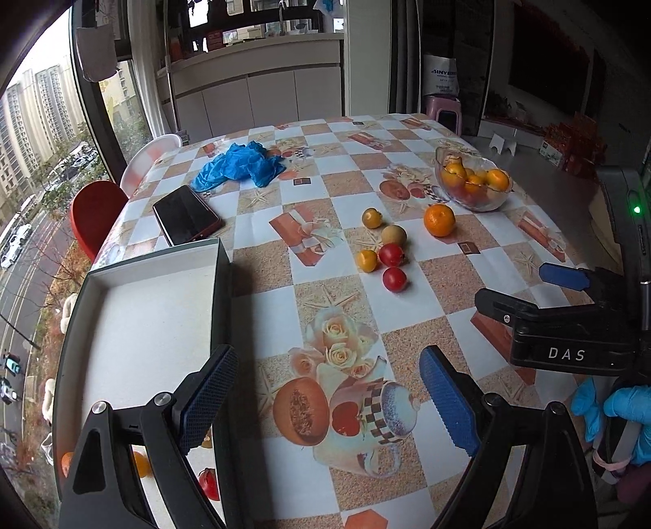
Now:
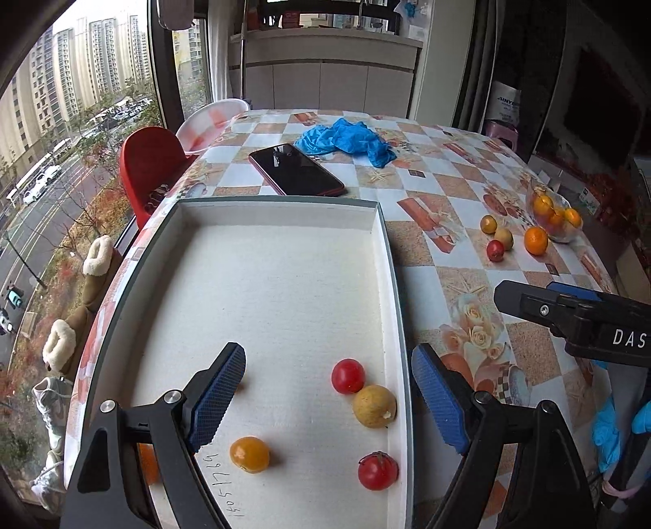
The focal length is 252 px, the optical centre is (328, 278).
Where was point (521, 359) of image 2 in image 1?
[402, 372]
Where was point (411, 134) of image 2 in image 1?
[313, 136]
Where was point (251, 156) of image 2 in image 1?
[154, 206]
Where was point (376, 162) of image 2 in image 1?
[259, 182]
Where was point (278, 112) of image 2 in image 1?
[190, 148]
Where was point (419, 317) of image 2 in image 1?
[268, 343]
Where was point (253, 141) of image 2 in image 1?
[161, 188]
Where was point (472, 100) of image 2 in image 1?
[404, 79]
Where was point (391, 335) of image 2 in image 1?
hidden
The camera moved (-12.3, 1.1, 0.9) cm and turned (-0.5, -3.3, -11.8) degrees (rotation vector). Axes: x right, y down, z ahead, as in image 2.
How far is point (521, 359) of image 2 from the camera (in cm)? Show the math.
In image 1: (402, 372)
Lens distortion: too large to triangulate
Estimated depth ≈ 17.0 cm
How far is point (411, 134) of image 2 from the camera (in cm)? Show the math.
In image 1: (313, 136)
Lens distortion: too large to triangulate
Estimated depth ≈ 46.4 cm
